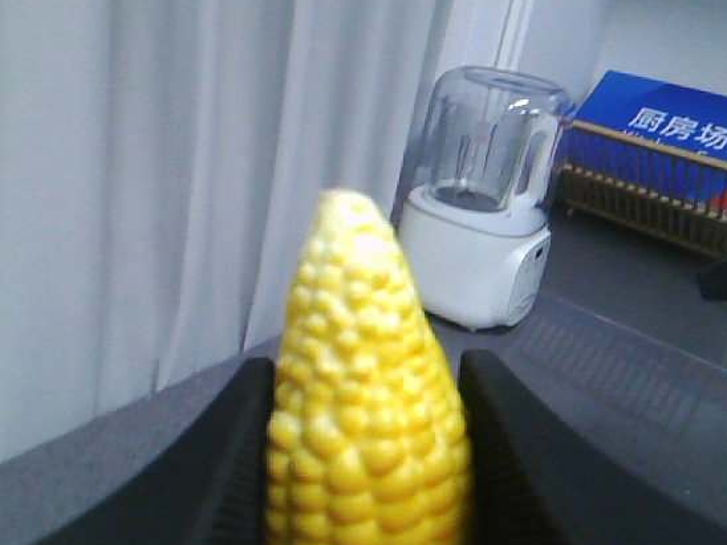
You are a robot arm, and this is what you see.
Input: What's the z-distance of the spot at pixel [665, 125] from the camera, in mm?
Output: 1405 millimetres
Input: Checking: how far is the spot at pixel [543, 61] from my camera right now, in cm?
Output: 125.2 centimetres
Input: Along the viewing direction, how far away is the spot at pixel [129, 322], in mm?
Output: 685 millimetres
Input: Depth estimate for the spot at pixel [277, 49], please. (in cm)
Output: 66.8 centimetres
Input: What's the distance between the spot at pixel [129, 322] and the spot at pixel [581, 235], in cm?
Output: 106.6 centimetres
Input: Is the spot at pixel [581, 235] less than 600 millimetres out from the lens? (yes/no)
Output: no
